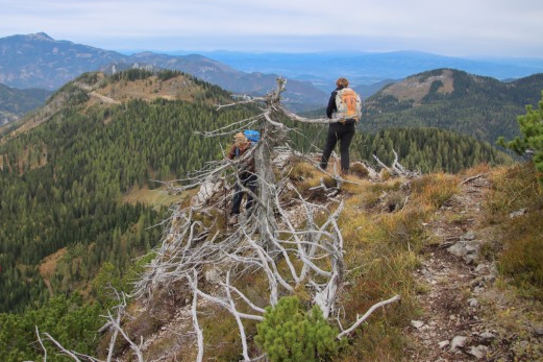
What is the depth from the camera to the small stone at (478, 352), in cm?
483.6
